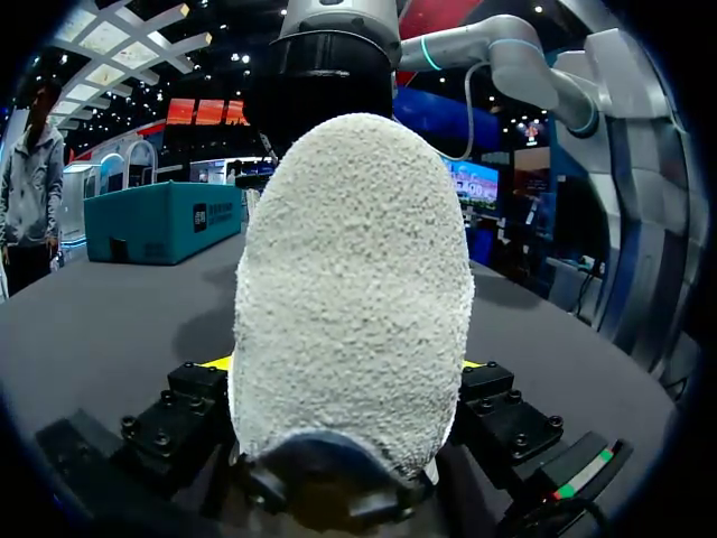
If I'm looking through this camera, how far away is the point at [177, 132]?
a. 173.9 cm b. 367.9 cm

b. 367.9 cm

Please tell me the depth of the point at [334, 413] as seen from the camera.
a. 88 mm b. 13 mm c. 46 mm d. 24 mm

c. 46 mm

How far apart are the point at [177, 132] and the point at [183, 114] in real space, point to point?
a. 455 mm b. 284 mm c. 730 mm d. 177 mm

a. 455 mm

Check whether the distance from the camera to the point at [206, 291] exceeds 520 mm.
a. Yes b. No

b. No

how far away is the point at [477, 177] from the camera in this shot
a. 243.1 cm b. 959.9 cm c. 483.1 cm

a. 243.1 cm

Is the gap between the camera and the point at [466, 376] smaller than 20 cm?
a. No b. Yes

b. Yes

